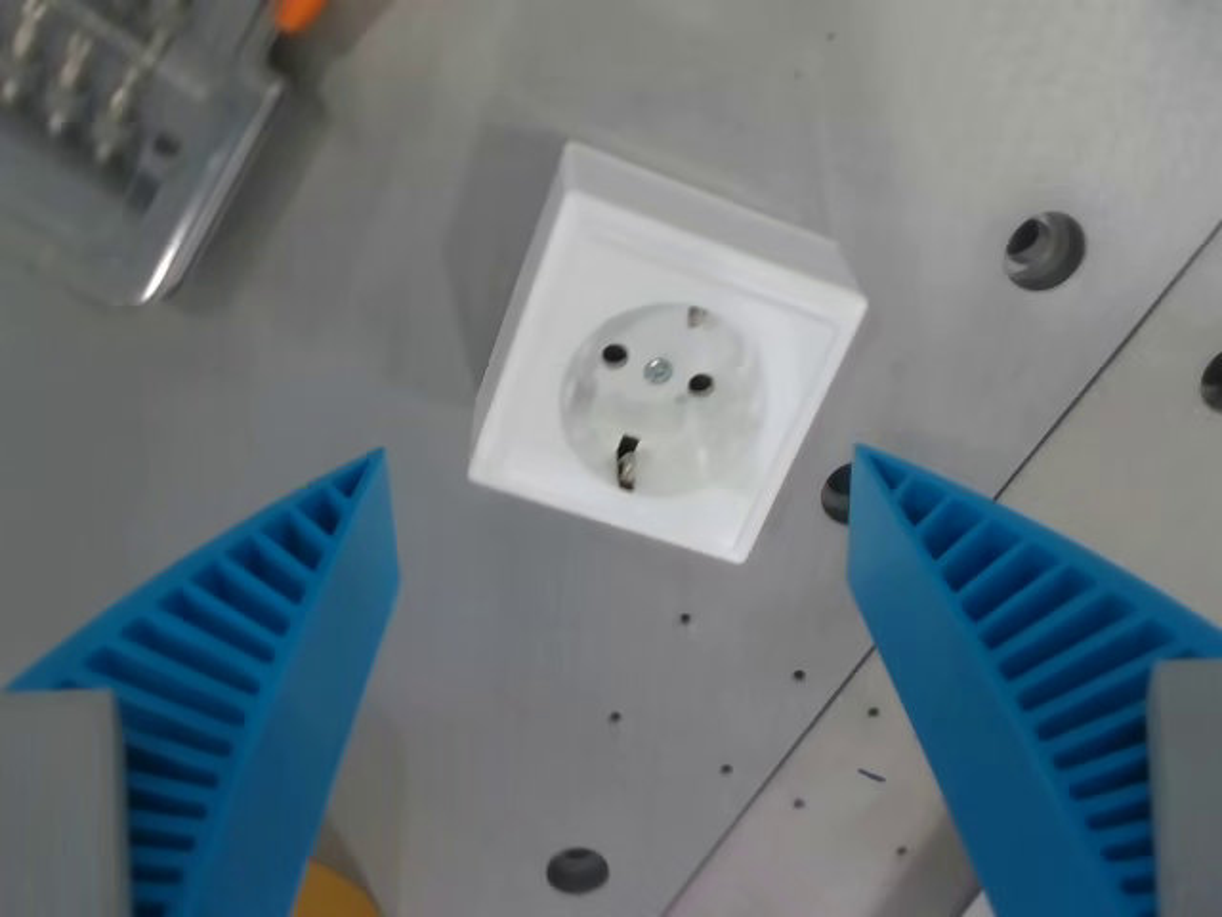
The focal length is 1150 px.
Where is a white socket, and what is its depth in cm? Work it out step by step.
Pixel: (680, 325)
Edges: (607, 521), (725, 202)
Size in the image = sqrt((725 - 607)^2 + (521 - 202)^2) = 340 px
Real size: about 7.3 cm
Depth = focal length * real size / size in the image = 1150 * 7.3 / 340 = 24.7 cm
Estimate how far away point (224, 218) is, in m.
0.252
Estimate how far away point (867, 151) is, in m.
0.253
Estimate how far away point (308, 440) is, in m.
0.276
